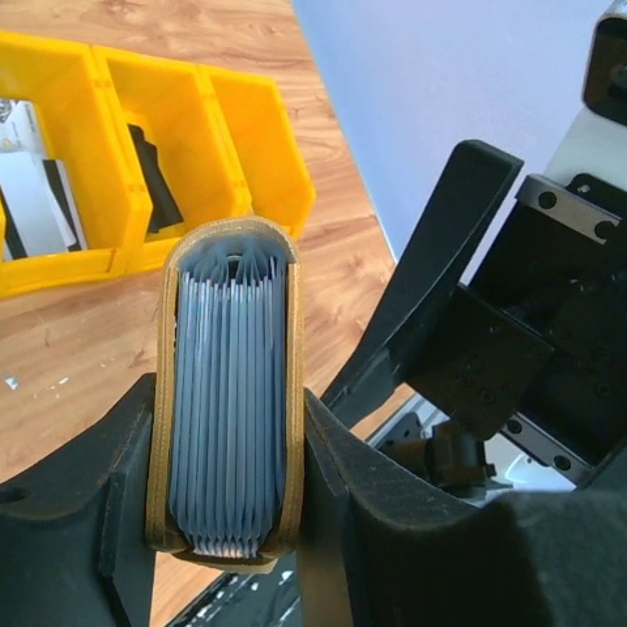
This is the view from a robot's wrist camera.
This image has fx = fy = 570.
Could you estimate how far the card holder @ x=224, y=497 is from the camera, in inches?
4.3 in or so.
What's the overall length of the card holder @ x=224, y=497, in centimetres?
Estimated 7.4 cm.
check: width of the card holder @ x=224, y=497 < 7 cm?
Yes.
